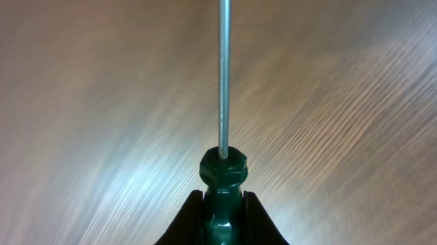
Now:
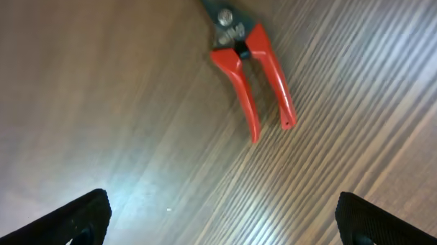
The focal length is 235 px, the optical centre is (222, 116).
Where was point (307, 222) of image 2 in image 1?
out of view
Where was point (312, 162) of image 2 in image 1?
out of view
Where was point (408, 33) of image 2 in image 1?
out of view
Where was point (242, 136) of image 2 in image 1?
out of view
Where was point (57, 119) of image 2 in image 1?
[318, 27]
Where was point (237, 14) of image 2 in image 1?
out of view
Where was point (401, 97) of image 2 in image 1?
out of view
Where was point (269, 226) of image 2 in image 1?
out of view
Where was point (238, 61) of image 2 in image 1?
out of view
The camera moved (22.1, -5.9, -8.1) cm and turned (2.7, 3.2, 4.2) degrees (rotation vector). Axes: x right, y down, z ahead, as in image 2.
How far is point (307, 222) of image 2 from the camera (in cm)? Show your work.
Same point in image 1: out of view, so can't triangulate
Depth ≈ 26.7 cm
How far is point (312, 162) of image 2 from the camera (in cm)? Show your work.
Same point in image 1: out of view, so can't triangulate
Depth ≈ 24.7 cm
